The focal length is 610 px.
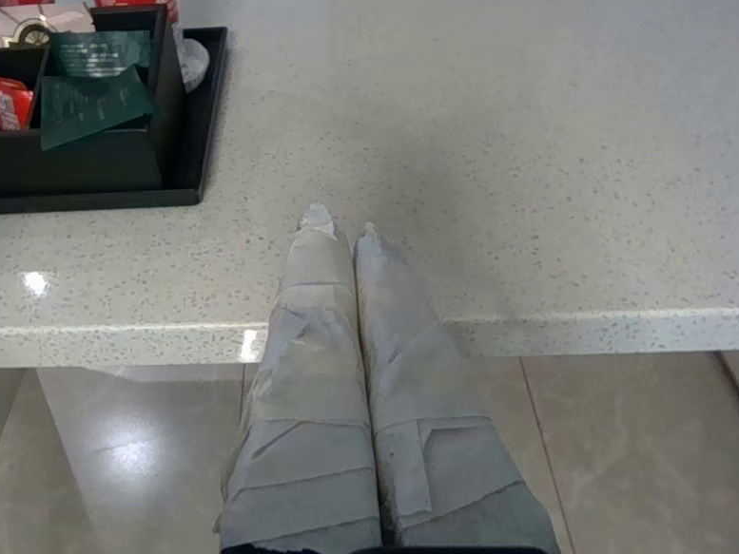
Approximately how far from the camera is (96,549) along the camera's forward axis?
3.634ft

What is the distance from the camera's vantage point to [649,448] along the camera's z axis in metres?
1.315

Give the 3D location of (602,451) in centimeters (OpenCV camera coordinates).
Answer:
(47.0, 35.7, 130.0)

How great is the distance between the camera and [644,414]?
1.364 metres

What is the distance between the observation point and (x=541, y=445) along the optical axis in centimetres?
129.0

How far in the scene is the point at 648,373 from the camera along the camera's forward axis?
1.429 meters

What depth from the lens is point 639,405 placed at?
1.377 meters

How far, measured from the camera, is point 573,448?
130.1cm

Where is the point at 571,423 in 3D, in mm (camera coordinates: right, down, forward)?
(418, 308, 1334)

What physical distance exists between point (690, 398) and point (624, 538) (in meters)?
0.373

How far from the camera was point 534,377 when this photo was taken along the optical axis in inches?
54.72

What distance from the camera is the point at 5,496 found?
1.150 m

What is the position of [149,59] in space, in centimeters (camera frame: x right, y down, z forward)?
(-14.2, -14.1, 38.6)
